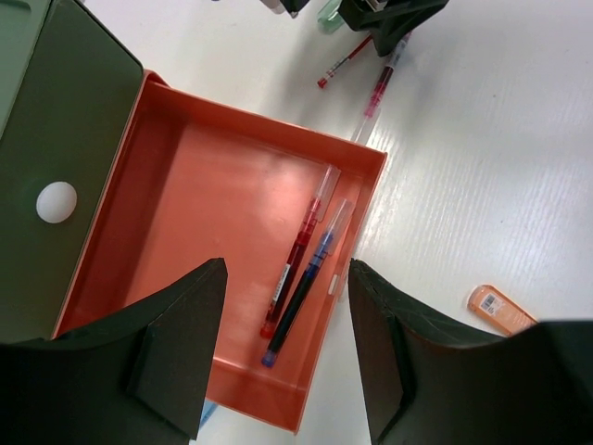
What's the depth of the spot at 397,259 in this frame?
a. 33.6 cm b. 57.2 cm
a
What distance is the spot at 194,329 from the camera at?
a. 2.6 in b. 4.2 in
b
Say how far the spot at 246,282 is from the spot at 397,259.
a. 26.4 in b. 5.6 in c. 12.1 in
b
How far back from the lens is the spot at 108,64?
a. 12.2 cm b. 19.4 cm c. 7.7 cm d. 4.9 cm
b
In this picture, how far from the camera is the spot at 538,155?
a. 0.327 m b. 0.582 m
a
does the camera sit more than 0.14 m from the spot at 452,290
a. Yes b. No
a
